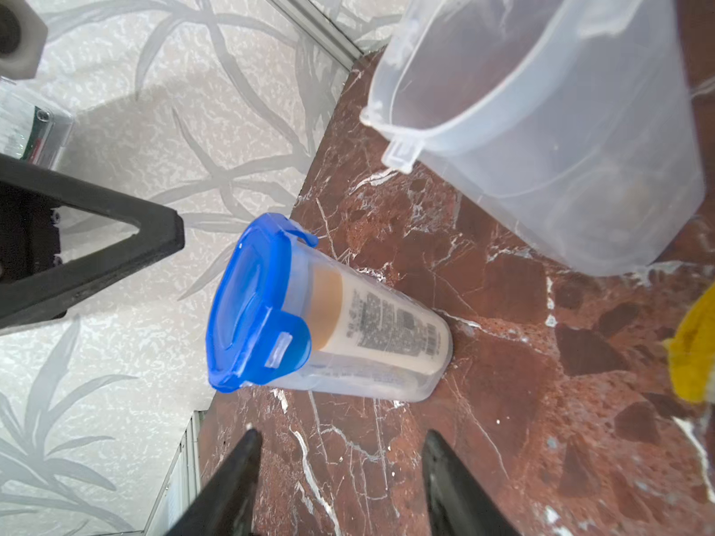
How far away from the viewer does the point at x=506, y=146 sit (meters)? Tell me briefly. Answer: About 0.09 m from the camera.
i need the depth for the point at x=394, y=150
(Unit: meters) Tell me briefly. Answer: Somewhere near 0.11 m.
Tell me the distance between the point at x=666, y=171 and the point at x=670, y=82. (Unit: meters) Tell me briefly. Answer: About 0.04 m.
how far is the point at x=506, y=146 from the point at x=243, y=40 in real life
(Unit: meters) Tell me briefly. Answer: I'd say 0.55 m.
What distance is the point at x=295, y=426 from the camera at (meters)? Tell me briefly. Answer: Roughly 0.33 m from the viewpoint.
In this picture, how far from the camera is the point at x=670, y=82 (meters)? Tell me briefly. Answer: Around 0.09 m.
